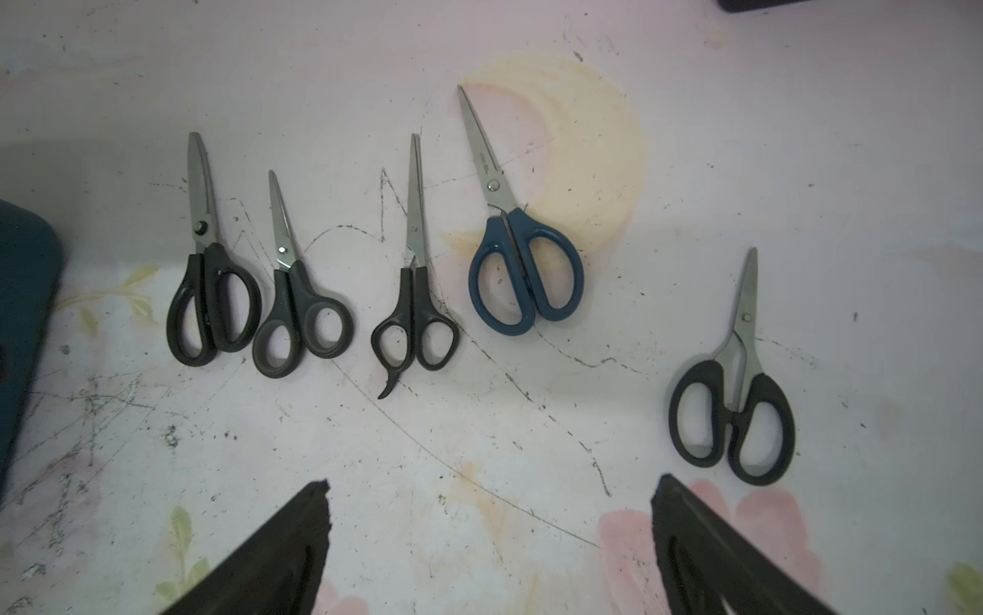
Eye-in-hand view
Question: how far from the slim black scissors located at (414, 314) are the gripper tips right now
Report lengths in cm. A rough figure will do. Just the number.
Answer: 13

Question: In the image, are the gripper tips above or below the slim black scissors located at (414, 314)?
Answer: Below

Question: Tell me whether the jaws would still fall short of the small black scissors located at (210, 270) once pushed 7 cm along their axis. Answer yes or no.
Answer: Yes

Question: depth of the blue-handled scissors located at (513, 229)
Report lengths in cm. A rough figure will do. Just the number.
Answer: 21

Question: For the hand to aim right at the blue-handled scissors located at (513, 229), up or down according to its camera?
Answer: up

